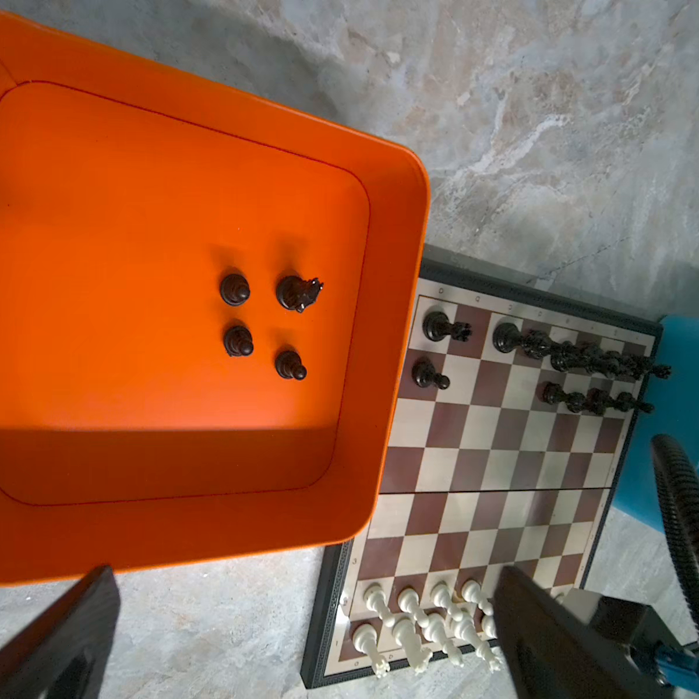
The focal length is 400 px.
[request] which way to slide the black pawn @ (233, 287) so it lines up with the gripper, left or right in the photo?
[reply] right
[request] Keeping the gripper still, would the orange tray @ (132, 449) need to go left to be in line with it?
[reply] no
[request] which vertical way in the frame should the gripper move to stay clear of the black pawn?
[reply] down
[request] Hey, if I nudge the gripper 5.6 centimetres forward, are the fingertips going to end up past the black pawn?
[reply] no
